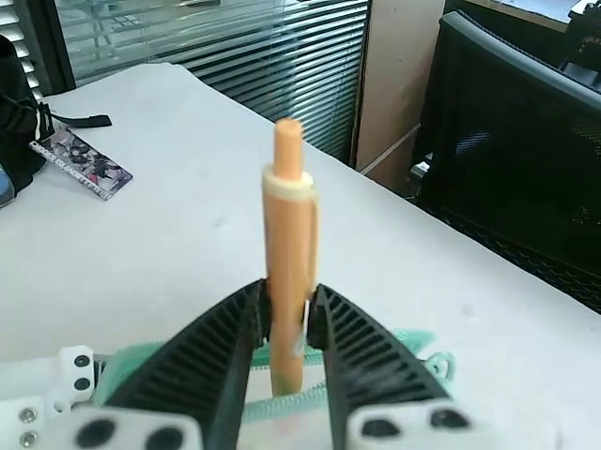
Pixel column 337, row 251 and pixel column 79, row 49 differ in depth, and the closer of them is pixel column 337, row 251.
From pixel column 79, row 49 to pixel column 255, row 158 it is 13.1 inches.
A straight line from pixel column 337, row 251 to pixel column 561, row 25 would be 44.3 inches long.
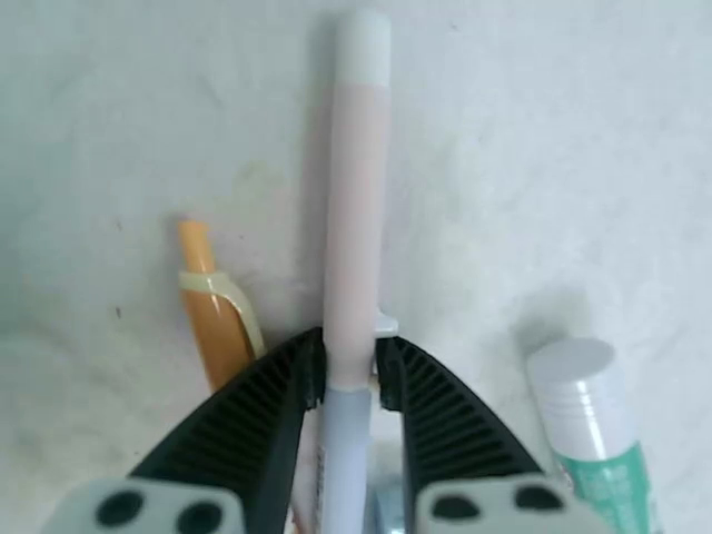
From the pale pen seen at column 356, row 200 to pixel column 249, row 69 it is 1.4 inches.
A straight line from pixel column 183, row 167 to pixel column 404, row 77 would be 2.0 inches long.
